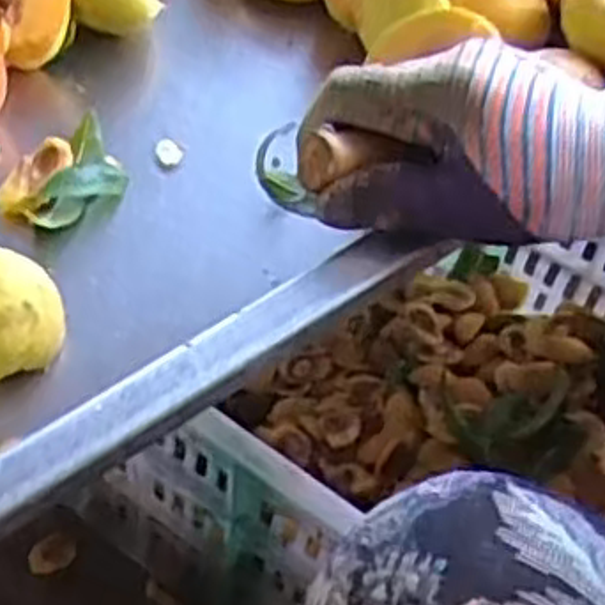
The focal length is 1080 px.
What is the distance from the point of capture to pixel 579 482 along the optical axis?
70.3cm

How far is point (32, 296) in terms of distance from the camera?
1.449 ft

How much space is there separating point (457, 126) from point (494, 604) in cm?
18.9

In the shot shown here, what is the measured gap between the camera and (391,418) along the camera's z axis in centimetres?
80.3

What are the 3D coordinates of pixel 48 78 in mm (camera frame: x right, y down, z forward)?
(-131, -115, 561)

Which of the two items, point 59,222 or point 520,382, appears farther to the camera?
point 520,382

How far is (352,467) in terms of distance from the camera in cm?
77.5

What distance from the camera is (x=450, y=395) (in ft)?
2.543

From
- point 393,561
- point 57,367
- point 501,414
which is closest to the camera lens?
point 393,561

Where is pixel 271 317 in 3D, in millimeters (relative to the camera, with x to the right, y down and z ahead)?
(-12, 6, 413)

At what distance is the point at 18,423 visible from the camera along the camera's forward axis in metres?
0.436

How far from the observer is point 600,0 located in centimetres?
51.2

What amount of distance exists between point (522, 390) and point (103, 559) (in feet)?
1.170

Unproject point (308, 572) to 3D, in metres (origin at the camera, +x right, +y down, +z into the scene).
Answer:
(0.004, 0.174, 0.690)

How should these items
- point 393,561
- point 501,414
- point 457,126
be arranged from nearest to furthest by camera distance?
point 393,561
point 457,126
point 501,414

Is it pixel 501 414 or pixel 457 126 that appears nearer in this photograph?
pixel 457 126

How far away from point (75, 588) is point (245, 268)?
438 mm

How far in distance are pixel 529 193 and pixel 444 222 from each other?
0.033 metres

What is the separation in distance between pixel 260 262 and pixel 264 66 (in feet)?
0.429

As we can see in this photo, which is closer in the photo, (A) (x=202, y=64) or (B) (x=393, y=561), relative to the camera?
(B) (x=393, y=561)

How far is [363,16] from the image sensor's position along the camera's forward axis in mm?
562

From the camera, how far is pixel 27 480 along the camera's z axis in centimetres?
36.0

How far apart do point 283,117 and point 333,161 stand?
131 mm
